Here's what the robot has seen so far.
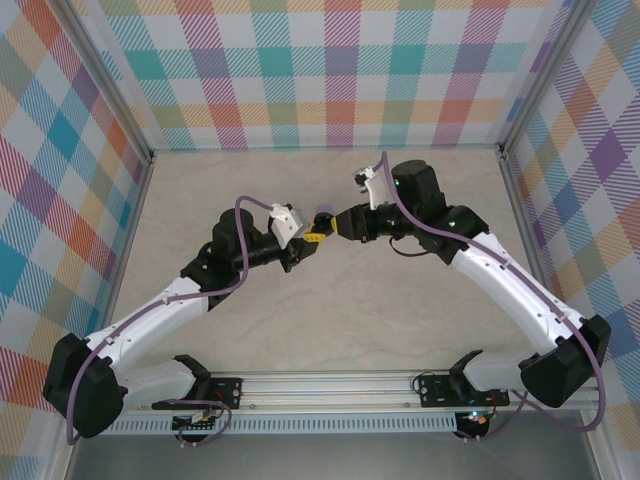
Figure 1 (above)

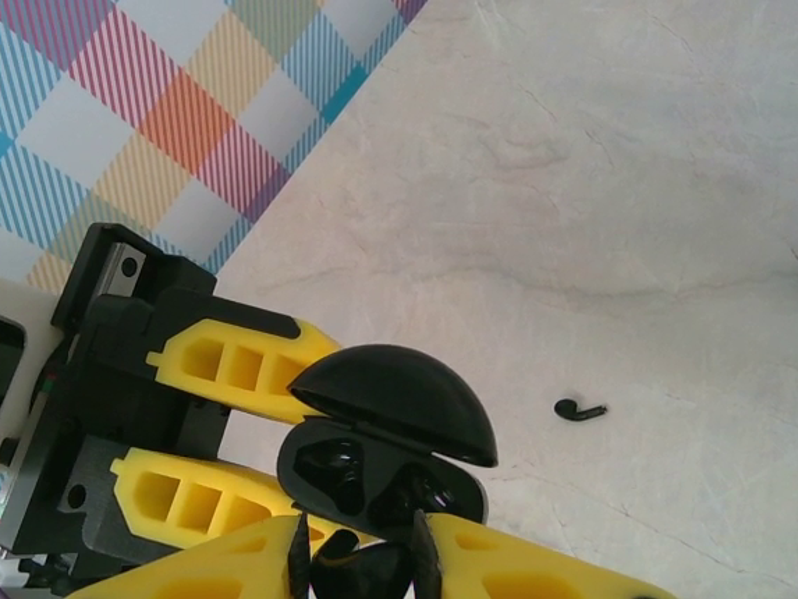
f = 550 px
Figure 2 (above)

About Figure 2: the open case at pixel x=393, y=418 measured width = 2in
